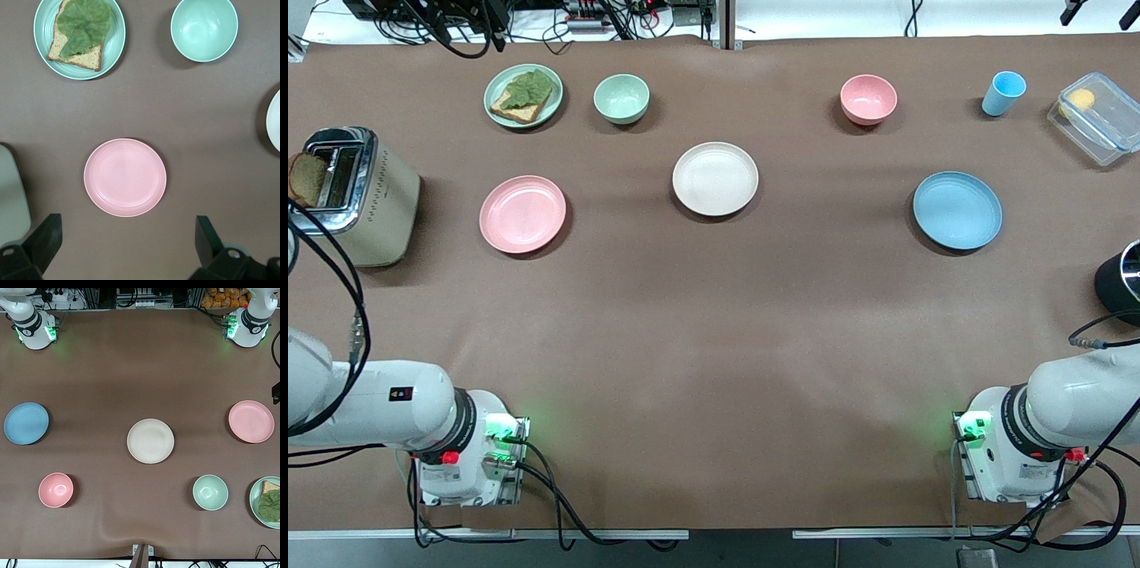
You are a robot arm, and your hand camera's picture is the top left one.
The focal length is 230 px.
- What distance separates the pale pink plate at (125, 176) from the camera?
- The pale pink plate at (125, 176) sits about 0.559 metres away.
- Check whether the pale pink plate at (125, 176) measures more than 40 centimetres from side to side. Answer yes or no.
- no
